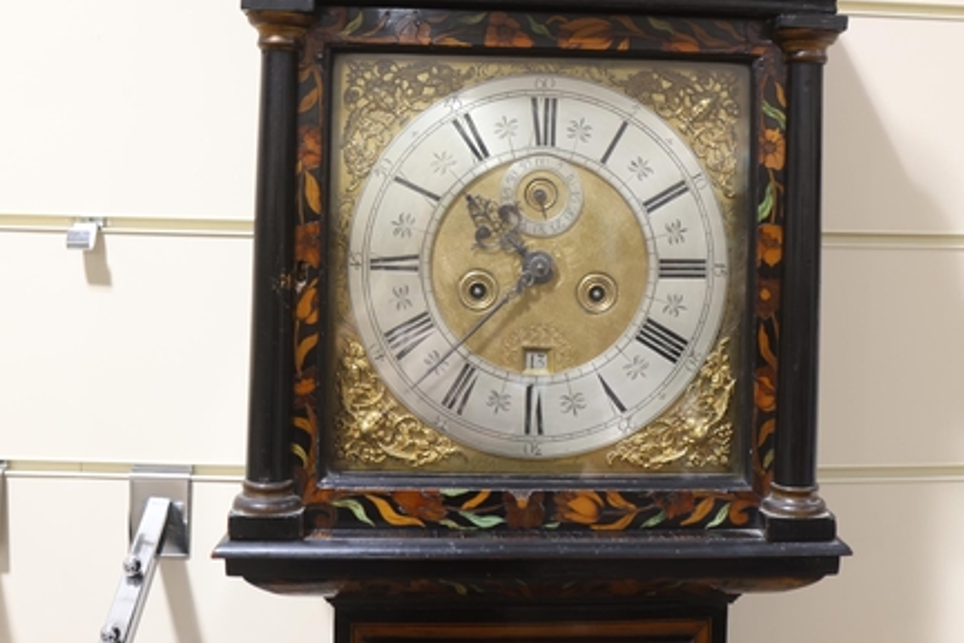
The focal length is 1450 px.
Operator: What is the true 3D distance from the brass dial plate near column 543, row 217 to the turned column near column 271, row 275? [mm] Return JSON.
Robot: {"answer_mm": 191}
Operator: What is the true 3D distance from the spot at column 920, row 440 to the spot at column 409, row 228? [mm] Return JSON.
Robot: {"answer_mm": 577}
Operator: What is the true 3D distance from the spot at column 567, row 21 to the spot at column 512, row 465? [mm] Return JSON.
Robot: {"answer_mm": 312}
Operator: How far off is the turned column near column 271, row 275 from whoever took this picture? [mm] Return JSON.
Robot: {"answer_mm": 990}
